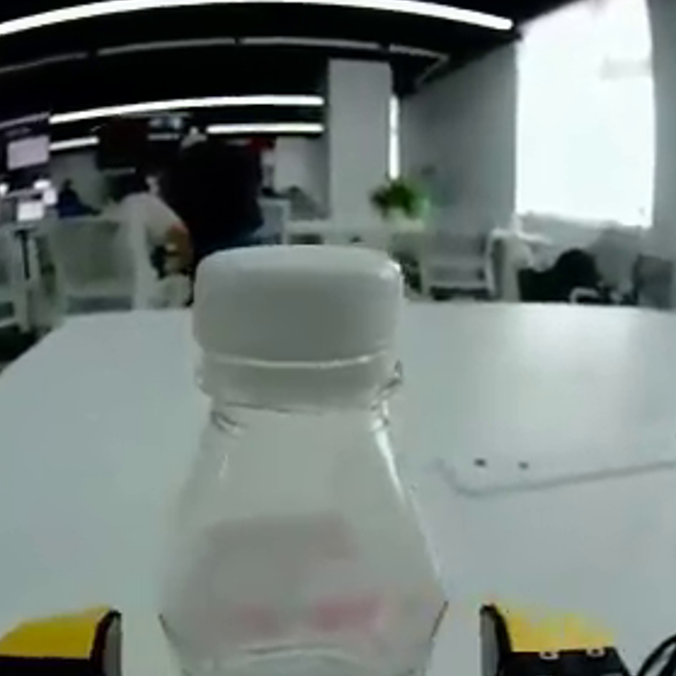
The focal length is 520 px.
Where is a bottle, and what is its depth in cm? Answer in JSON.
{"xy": [301, 599], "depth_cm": 7.7}
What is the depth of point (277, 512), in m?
0.077
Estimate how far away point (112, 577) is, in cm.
25.5
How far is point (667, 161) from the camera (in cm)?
215.3
